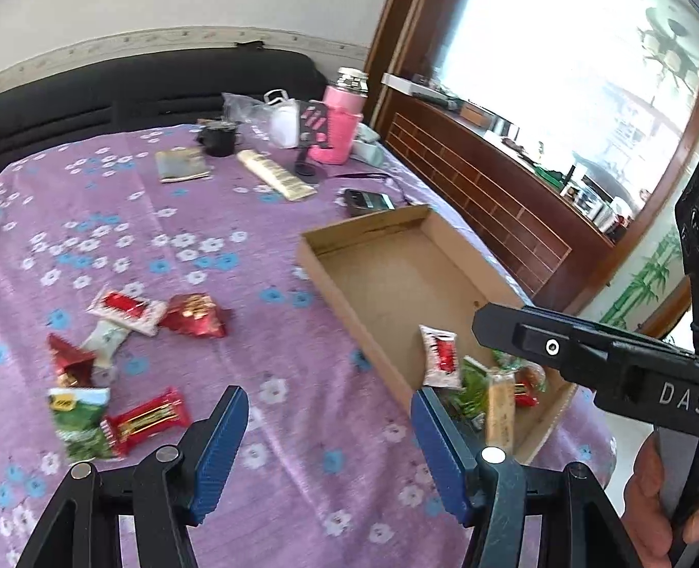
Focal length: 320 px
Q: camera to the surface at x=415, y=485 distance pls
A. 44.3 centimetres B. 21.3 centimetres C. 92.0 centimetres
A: B
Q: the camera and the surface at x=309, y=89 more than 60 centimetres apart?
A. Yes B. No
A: A
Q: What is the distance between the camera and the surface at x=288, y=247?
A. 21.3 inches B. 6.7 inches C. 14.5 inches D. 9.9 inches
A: C
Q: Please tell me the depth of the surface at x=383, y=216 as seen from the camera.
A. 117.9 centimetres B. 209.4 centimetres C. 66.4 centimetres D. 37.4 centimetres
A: D
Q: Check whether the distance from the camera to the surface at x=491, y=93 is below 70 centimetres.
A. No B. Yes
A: A
